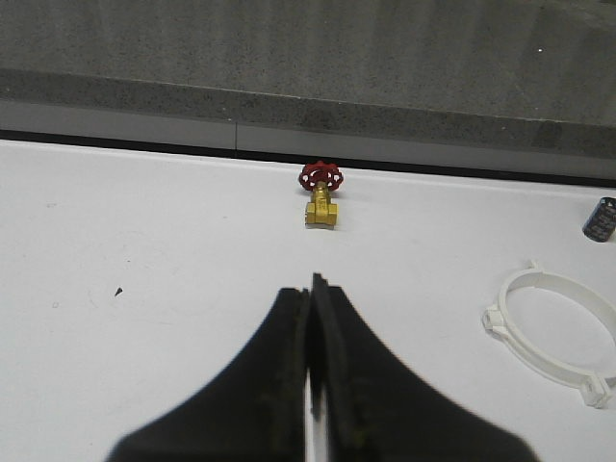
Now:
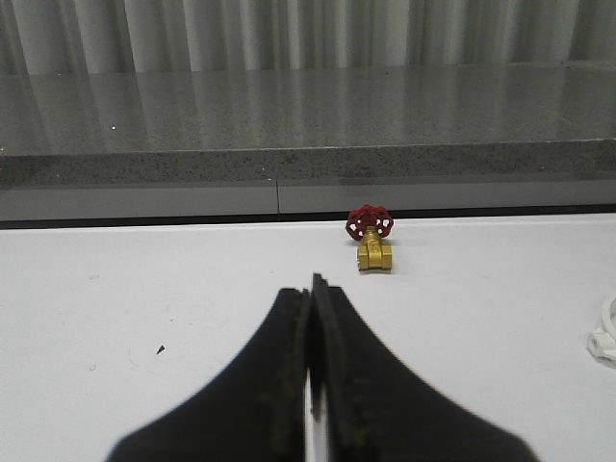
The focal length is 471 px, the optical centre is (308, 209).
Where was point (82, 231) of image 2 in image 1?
[35, 147]
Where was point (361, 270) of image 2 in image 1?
[307, 224]
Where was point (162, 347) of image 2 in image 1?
[119, 289]
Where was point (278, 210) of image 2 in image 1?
[235, 146]
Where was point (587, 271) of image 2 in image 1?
[501, 244]
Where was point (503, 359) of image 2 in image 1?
[413, 324]
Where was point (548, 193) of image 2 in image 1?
[487, 160]
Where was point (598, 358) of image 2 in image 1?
[487, 330]
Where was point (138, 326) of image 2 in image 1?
[97, 265]
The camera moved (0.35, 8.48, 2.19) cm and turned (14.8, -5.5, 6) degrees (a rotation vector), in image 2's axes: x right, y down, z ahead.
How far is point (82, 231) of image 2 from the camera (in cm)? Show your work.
Same point in image 1: (35, 147)
Lens distortion: small
With the camera's turn undone = (35, 147) rotated by (-14.8, 5.5, -6) degrees = (92, 295)
Disparity in y = 295 - 231 = 64 px
Pixels from centre = 295 - 209 = 86 px
Depth = (focal length * move down - pixels from centre * move ahead) / disparity = (471 * 8.48 - 86 * 2.19) / 64 = (3994.08 - 188.34) / 64 = 3805.74 / 64 = 59.5 cm
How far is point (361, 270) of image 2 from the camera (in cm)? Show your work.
Same point in image 1: (307, 224)
Lens distortion: small
With the camera's turn undone = (307, 224) rotated by (-14.8, 5.5, -6) degrees = (362, 347)
Disparity in y = 347 - 270 = 77 px
Pixels from centre = 347 - 209 = 138 px
Depth = (focal length * move down - pixels from centre * move ahead) / disparity = (471 * 8.48 - 138 * 2.19) / 77 = (3994.08 - 302.22) / 77 = 3691.86 / 77 = 47.9 cm
